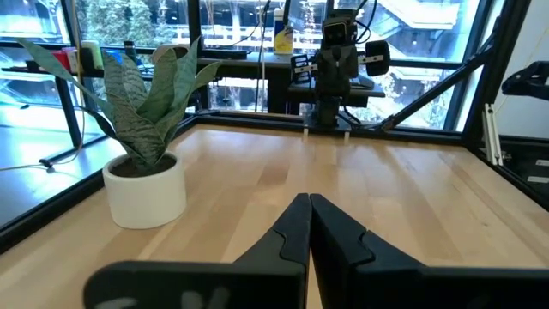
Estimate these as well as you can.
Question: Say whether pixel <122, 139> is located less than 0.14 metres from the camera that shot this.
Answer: no

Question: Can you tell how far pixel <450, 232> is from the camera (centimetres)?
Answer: Approximately 37.8 centimetres.

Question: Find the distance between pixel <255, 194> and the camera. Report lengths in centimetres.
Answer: Roughly 45.1 centimetres from the viewpoint.

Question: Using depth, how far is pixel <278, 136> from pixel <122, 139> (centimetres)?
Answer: Close to 43.8 centimetres.

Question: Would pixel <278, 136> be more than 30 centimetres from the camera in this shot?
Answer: yes

